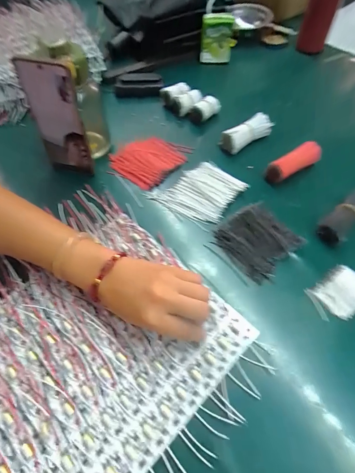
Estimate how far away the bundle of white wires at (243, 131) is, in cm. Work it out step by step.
Edge pixels: (220, 148), (270, 119)
Physical span parallel to the image plane: about 10.0 cm
Apparent span = sqrt((270 - 220)^2 + (148 - 119)^2) = 58 px
Focal length: about 270 px
Distance = focal length * physical span / apparent span = 270 * 10.0 / 58 = 46.6 cm
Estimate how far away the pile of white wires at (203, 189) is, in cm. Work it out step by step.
Edge pixels: (145, 194), (248, 185)
Physical span parallel to the image plane: about 16.1 cm
Apparent span = sqrt((248 - 145)^2 + (194 - 185)^2) = 103 px
Distance = focal length * physical span / apparent span = 270 * 16.1 / 103 = 42.2 cm
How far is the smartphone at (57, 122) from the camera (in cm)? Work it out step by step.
Edge pixels: (39, 59), (79, 169)
Physical span parallel to the image plane: about 17.1 cm
Apparent span = sqrt((79 - 39)^2 + (169 - 59)^2) = 117 px
Distance = focal length * physical span / apparent span = 270 * 17.1 / 117 = 39.5 cm
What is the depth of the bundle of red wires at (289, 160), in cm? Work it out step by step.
Edge pixels: (265, 179), (320, 146)
Physical span parallel to the image plane: about 10.3 cm
Apparent span = sqrt((320 - 265)^2 + (179 - 146)^2) = 64 px
Distance = focal length * physical span / apparent span = 270 * 10.3 / 64 = 43.5 cm
